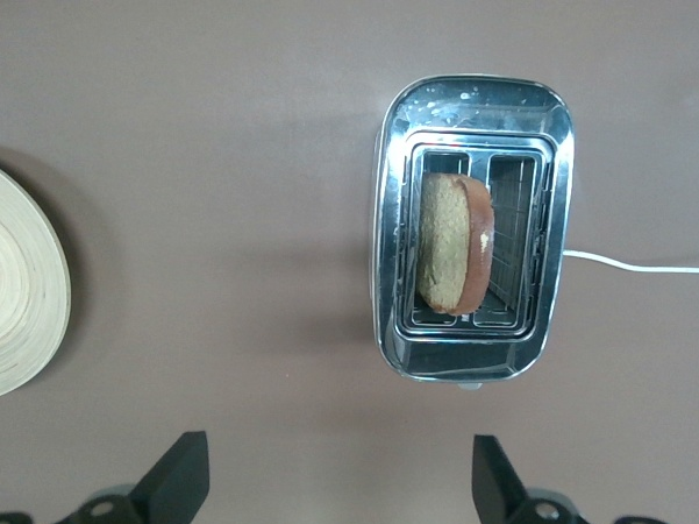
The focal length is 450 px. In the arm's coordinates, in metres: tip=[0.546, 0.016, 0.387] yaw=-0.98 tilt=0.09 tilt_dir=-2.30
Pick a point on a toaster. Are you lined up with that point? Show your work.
Toaster: at (497, 131)
Where the gripper would land: (355, 264)
Gap right in the picture ≈ 0.112 m
Gap up in the picture ≈ 0.132 m
Picture right, in the arm's axes = (cos(yaw), sin(yaw)) = (cos(-0.98), sin(-0.98)) = (0.557, -0.830)
Picture up, in the arm's axes = (-sin(yaw), cos(yaw)) = (0.830, 0.557)
Move = gap right * picture right + gap up * picture up = 0.112 * (0.557, -0.830) + 0.132 * (0.830, 0.557) = (0.172, -0.019) m
Target = tip + move = (0.546, 0.016) + (0.172, -0.019) = (0.718, -0.003) m
Length of the move = sqrt(0.172^2 + (-0.019)^2) = 0.173 m
Lined up (within 0.02 m)? 0.173 >= 0.02, so no
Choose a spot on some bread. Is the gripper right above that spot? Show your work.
Bread: at (456, 221)
Where the gripper would land: (355, 264)
Gap right in the picture ≈ 0.076 m
Gap up in the picture ≈ 0.067 m
Picture right, in the arm's axes = (cos(yaw), sin(yaw)) = (cos(-0.98), sin(-0.98)) = (0.557, -0.830)
Picture up, in the arm's axes = (-sin(yaw), cos(yaw)) = (0.830, 0.557)
Move = gap right * picture right + gap up * picture up = 0.076 * (0.557, -0.830) + 0.067 * (0.830, 0.557) = (0.098, -0.026) m
Target = tip + move = (0.546, 0.016) + (0.098, -0.026) = (0.644, -0.010) m
Length of the move = sqrt(0.098^2 + (-0.026)^2) = 0.101 m
Lined up (within 0.02 m)? 0.101 >= 0.02, so no
